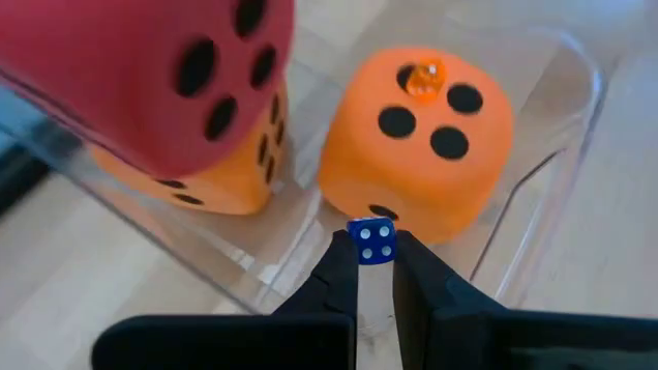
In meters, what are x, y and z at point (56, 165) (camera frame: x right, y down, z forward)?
(-0.208, -0.015, 0.255)

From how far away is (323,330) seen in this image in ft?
0.118

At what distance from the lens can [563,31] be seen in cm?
35.9

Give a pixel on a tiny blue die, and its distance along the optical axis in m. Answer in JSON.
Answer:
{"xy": [371, 240], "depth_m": 0.100}

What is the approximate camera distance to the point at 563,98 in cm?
31.9

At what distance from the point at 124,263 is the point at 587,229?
0.353 metres

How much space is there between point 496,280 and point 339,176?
150 millimetres

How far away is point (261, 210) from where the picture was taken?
0.253 metres

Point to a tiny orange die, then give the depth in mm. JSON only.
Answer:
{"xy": [422, 79], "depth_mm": 186}

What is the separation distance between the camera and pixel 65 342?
21.1 cm

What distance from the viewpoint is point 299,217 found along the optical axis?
254mm

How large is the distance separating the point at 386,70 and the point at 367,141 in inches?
1.92

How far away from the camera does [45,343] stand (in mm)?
210

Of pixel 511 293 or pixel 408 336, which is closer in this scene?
pixel 408 336

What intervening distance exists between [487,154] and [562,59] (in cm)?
25.3

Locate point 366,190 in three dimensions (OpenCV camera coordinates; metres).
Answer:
(0.021, 0.003, 0.185)

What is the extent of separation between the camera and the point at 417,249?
0.088 meters

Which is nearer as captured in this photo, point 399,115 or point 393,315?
point 393,315
